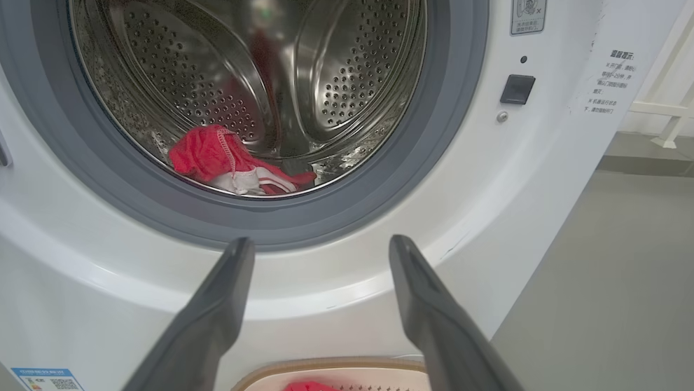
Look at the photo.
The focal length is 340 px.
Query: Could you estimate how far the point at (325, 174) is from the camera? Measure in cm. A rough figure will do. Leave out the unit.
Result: 37
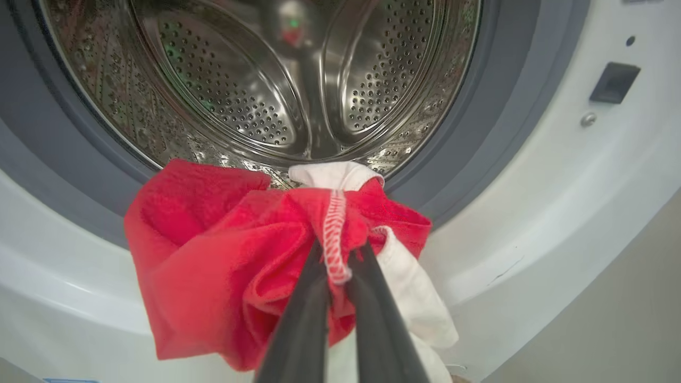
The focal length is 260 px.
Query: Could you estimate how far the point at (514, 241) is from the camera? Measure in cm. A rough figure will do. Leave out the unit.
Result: 20
